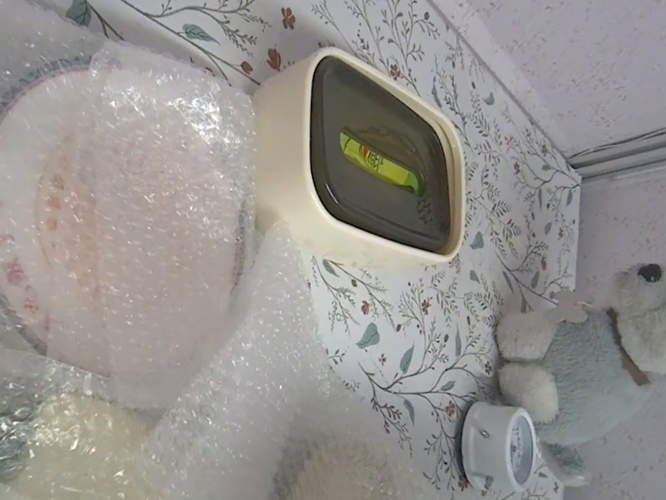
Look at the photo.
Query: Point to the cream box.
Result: (376, 165)
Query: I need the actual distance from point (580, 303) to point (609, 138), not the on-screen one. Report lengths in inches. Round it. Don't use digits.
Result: fourteen inches
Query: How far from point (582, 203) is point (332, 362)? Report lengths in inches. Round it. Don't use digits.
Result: twenty-four inches
